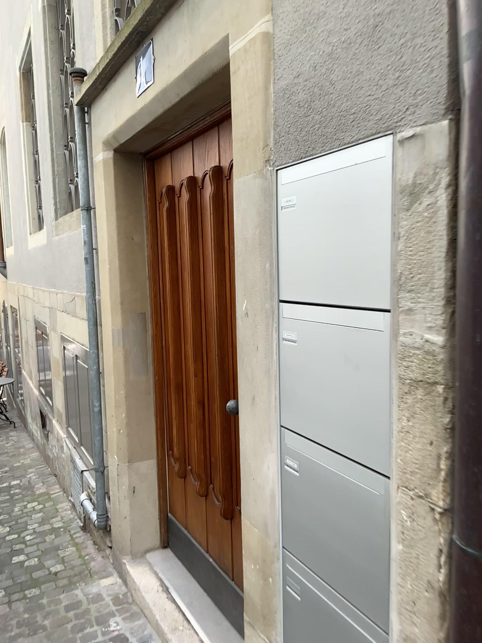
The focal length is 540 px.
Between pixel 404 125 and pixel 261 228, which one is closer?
pixel 404 125

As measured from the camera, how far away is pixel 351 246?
1.07 metres

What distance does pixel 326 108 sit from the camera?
1.11 m

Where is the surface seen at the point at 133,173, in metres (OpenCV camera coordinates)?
(-0.55, -0.74, 2.73)

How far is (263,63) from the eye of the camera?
4.29 feet

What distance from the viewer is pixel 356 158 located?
104 centimetres

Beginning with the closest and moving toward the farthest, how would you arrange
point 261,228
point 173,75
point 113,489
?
point 261,228 < point 173,75 < point 113,489

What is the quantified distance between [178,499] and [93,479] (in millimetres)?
846

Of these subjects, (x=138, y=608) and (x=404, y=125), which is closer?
(x=404, y=125)

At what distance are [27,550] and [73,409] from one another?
131 centimetres

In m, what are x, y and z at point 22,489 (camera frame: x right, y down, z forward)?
(-1.90, 1.47, 4.64)

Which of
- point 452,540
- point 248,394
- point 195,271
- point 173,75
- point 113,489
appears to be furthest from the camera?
point 113,489

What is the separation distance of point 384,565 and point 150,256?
6.56 ft

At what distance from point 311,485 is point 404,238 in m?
0.63

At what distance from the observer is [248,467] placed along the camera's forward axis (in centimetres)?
150

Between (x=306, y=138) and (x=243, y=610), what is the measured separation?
1.36 meters

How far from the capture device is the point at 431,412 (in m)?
0.91

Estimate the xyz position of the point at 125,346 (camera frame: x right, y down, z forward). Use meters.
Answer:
(-0.61, 0.14, 2.82)

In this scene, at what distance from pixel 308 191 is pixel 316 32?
32cm

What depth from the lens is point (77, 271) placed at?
4059mm

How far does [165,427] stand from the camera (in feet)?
9.27

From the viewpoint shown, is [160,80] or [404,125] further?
[160,80]

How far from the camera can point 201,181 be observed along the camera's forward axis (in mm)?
2236
